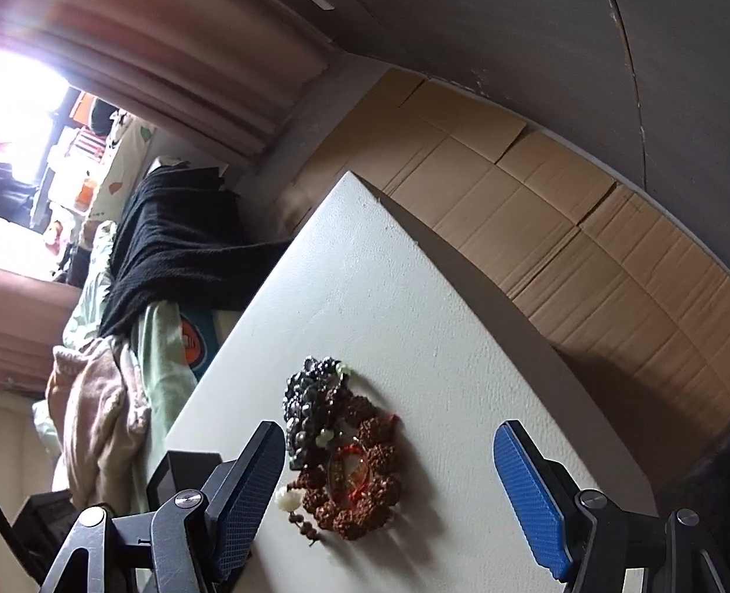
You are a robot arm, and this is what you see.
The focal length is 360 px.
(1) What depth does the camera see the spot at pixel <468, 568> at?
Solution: approximately 14.1 cm
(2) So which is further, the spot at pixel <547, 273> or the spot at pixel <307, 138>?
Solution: the spot at pixel <307, 138>
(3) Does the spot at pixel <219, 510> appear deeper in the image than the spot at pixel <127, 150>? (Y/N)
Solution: N
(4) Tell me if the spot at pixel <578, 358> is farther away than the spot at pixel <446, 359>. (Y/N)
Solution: Y
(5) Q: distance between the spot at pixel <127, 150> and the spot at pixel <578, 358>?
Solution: approximately 180.7 cm
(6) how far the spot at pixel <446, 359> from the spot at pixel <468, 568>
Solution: approximately 11.5 cm
